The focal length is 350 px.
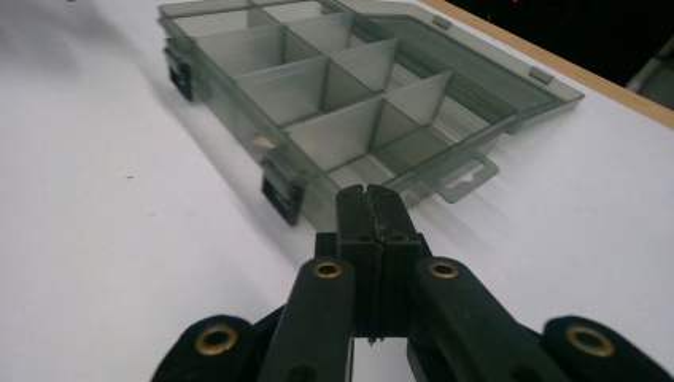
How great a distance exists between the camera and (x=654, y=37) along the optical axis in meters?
1.28

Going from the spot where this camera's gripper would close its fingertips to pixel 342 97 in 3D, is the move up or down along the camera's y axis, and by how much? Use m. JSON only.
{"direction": "up", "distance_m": 0.065}

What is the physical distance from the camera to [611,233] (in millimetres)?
201

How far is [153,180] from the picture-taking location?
179 mm

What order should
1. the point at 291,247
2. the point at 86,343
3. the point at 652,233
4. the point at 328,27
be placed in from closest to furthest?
the point at 86,343
the point at 291,247
the point at 652,233
the point at 328,27

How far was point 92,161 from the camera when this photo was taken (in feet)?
0.60

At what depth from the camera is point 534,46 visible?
43.1cm

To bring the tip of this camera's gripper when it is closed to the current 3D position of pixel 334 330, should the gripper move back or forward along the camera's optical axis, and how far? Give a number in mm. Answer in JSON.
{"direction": "back", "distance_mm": 58}

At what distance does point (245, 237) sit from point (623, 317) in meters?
0.18

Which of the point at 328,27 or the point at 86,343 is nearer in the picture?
the point at 86,343

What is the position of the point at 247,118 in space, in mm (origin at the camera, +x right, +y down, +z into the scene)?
(-46, -37, 179)

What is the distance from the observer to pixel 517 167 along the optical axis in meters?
0.23

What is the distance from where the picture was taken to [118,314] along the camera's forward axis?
0.435 feet

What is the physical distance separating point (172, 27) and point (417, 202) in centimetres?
18.0

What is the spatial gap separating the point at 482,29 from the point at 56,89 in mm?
455

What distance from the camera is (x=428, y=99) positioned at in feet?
0.72

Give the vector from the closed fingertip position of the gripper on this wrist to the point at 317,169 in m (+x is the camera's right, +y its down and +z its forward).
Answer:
(-0.016, -0.015, 0.017)

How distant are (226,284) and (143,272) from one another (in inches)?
1.37

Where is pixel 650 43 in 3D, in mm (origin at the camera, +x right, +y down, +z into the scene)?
(1170, -547, 1280)

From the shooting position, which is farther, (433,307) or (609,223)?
(609,223)

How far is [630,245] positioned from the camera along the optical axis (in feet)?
0.64

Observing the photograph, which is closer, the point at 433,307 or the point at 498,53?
the point at 433,307

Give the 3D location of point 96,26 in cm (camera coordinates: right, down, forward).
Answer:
(-19.6, -13.4, 27.9)

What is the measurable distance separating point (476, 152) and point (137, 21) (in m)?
0.30

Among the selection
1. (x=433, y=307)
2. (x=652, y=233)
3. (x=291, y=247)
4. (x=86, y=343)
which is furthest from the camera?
(x=652, y=233)

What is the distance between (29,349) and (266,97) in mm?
151

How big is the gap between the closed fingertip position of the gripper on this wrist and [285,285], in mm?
60
